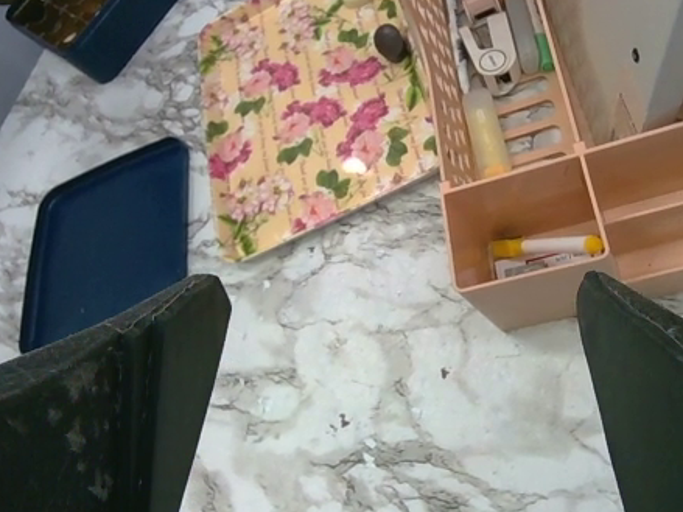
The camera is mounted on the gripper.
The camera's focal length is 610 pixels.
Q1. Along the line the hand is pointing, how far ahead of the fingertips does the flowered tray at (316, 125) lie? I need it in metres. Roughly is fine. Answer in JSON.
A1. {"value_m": 0.32}

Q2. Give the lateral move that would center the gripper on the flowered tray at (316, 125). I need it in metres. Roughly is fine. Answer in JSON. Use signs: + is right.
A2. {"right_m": -0.09}

